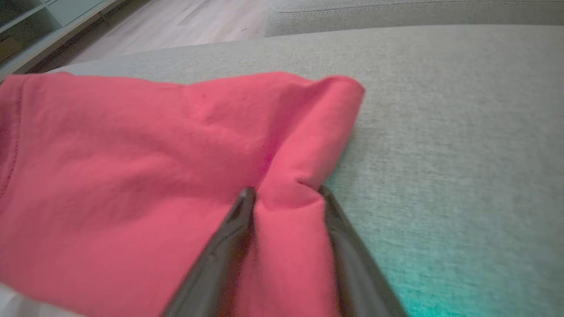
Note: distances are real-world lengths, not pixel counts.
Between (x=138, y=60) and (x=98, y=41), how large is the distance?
207.9 cm

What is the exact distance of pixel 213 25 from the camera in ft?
4.09

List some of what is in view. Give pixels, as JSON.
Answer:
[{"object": "red garment", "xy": [154, 154]}]

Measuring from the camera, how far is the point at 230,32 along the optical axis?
112.8cm

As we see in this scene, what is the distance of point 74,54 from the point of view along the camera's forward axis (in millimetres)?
1582

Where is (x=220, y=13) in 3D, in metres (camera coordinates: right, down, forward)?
(-0.386, -1.018, 1.329)

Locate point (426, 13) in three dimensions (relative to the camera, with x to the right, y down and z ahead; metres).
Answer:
(0.206, -0.234, 0.299)

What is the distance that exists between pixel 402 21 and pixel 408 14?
0.43 inches

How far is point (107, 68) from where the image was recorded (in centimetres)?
26.9

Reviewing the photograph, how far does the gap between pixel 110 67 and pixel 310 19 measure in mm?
304

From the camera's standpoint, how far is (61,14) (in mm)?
1336

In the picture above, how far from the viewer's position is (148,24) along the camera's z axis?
1.55 metres

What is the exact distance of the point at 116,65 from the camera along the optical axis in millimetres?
268

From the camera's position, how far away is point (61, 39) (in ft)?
4.60
